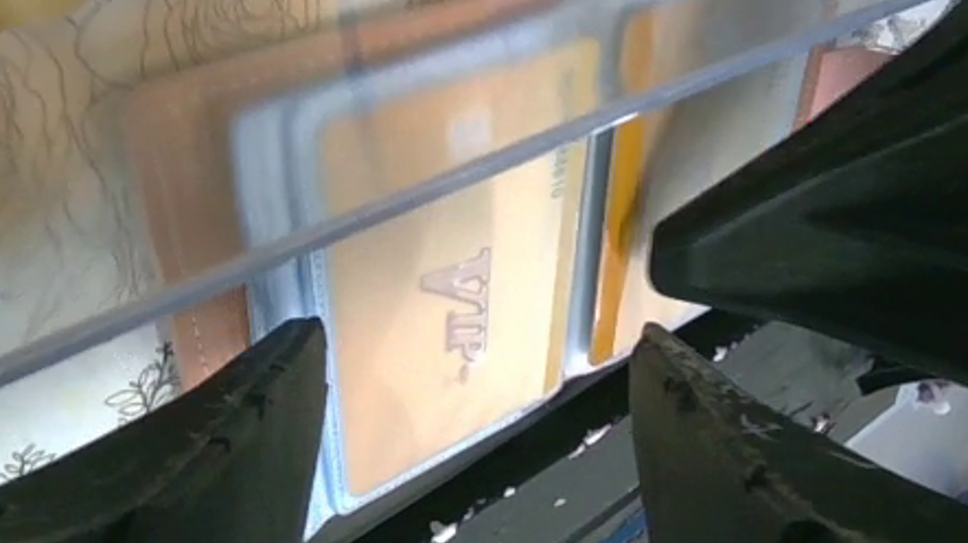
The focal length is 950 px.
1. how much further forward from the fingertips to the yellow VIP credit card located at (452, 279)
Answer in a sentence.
The axial distance from the jaws to the yellow VIP credit card located at (452, 279) is 24mm.
